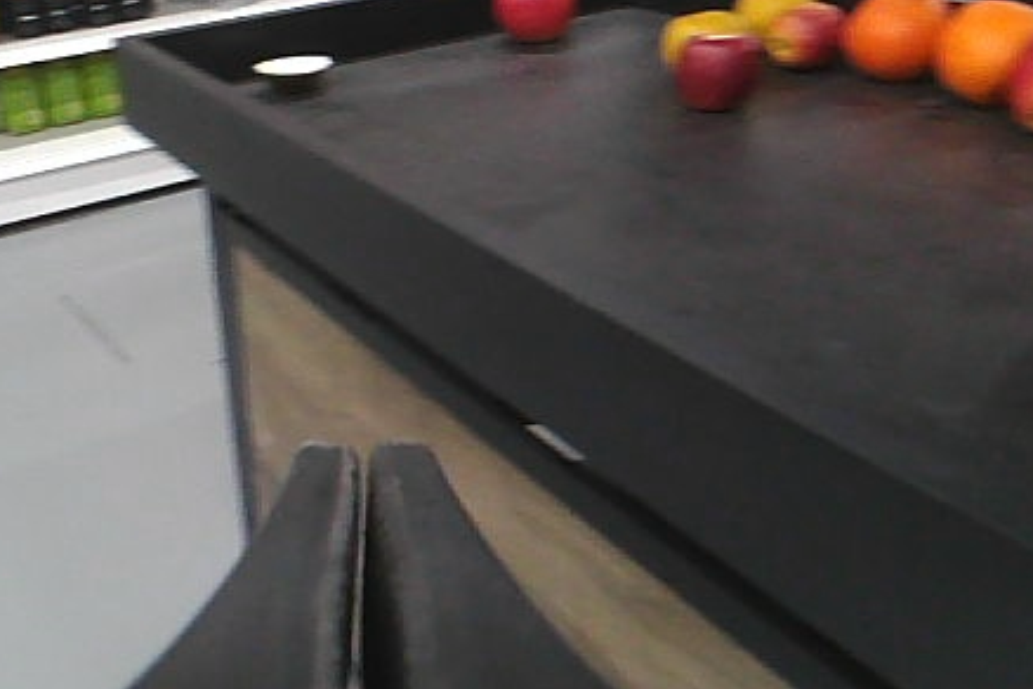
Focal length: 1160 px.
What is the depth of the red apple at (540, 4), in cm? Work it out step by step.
Actual span ≈ 10.0 cm
Edge pixels: (494, 4), (576, 4)
Apparent span = 576 - 494 = 82 px
Distance = focal length × actual span / apparent span = 1160 × 10.0 / 82 = 141.5 cm
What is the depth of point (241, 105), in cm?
101.2
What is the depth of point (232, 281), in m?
1.340
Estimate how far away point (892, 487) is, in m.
0.458
